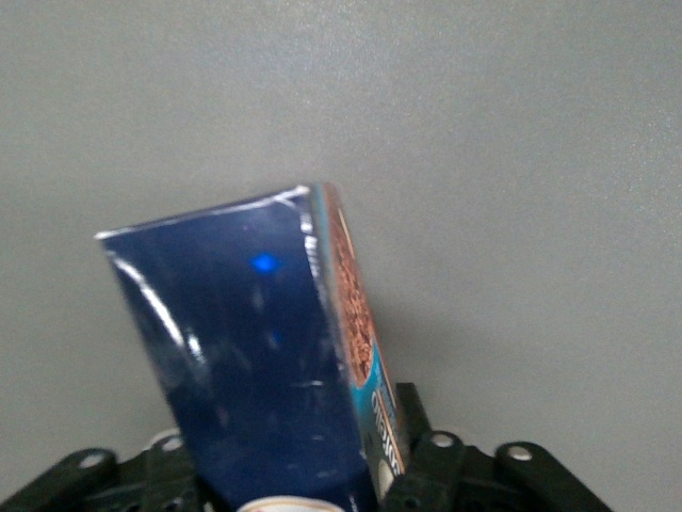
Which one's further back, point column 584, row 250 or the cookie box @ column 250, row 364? Point column 584, row 250 is farther.
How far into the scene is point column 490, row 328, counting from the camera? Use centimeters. Point column 490, row 328 sits about 17.7 cm away.
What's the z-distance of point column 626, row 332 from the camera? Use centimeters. 17.8 cm or so.
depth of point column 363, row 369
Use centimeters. Its depth is about 11.2 cm.
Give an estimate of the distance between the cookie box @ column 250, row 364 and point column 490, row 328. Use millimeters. Roughly 123 mm in a straight line.
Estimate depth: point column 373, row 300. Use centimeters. Somewhere near 17.3 cm.
